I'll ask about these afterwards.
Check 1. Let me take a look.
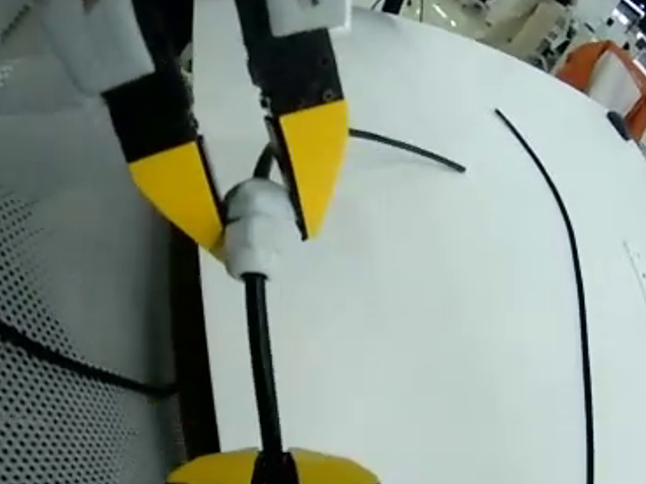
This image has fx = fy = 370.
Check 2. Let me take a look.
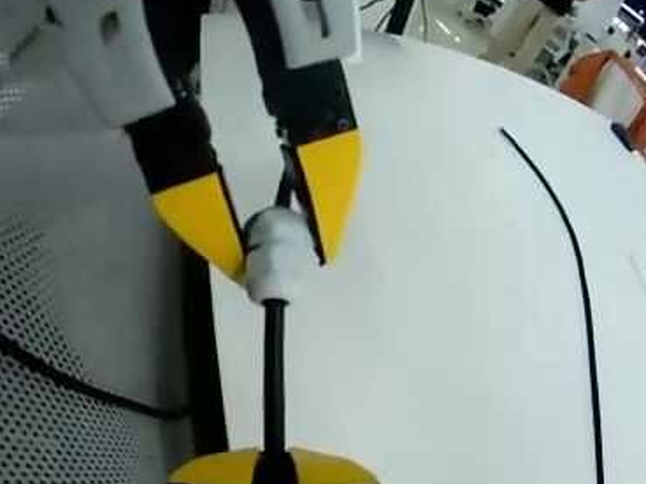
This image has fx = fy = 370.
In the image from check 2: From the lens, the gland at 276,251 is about 110 mm away.
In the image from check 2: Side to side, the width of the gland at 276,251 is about 22 mm.
